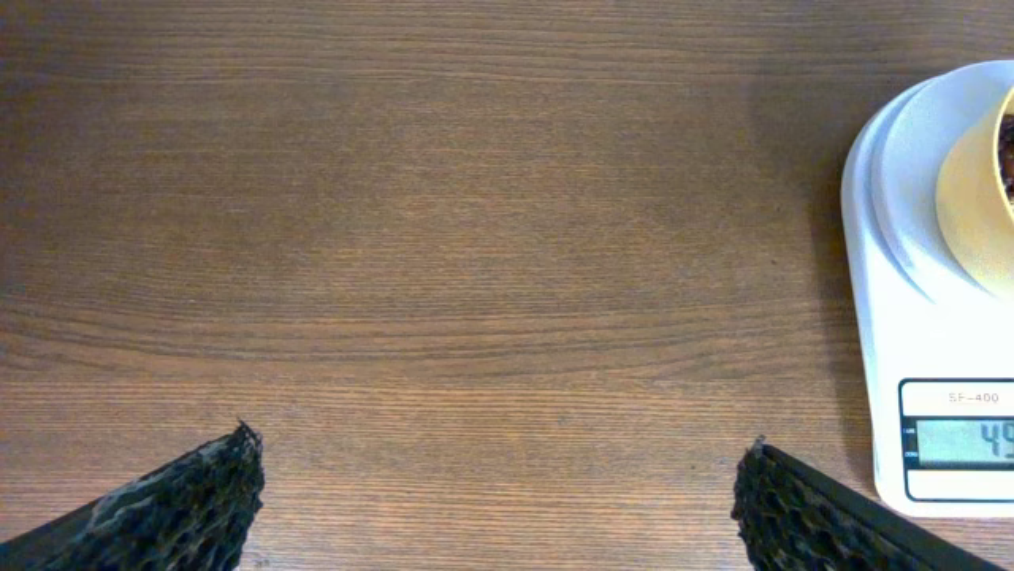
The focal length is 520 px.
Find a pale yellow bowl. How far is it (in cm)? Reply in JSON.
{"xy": [973, 206], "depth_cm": 21.8}
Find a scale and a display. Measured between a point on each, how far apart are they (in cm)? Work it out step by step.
Scale: pixel (935, 322), depth ~ 24.2 cm
Display: pixel (973, 441), depth ~ 23.5 cm
Offset across the image ~ 5.5 cm
Depth offset = 24.2 - 23.5 = 0.7 cm
Total distance = sqrt(offset across the image**2 + depth offset**2) = sqrt(5.5**2 + 0.7**2) = 5.5 cm
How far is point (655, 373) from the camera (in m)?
0.262
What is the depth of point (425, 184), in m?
0.288
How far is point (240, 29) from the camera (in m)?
0.313
